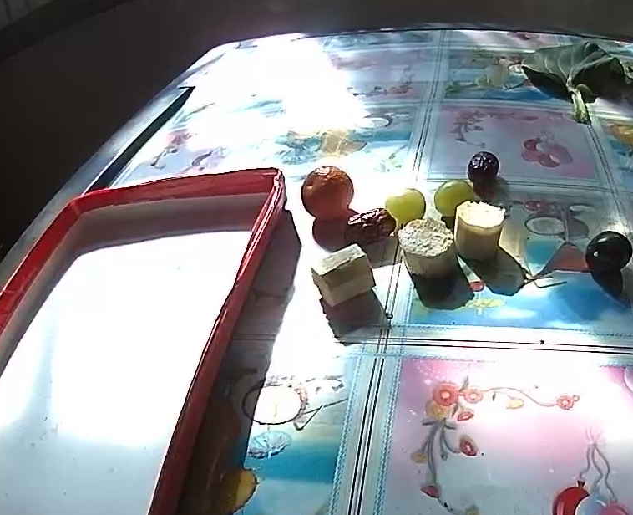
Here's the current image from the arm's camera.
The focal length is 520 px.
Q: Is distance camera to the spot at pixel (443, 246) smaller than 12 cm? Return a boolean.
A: False
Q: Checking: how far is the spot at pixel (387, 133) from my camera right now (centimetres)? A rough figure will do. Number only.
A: 44
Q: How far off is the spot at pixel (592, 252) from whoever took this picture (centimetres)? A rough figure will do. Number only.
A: 26
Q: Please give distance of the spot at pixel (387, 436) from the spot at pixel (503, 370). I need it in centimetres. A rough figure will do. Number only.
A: 7
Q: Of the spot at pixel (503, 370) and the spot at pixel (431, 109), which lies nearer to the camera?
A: spot at pixel (503, 370)
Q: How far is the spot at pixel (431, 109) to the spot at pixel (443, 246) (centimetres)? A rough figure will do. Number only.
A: 23
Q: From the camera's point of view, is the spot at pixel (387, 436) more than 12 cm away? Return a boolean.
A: True
